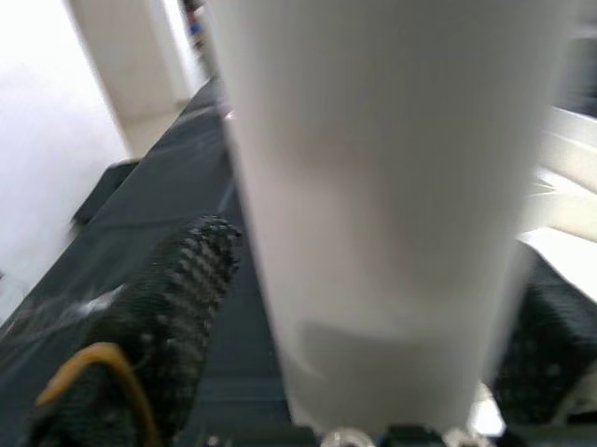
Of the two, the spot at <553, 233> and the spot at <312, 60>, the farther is the spot at <553, 233>.
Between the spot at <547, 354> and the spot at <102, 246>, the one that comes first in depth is the spot at <547, 354>.
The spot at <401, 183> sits 56 mm from the camera.
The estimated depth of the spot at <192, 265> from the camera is 75 mm.
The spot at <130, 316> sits 62 mm from the camera.
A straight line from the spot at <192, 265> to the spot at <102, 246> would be 266 mm long.
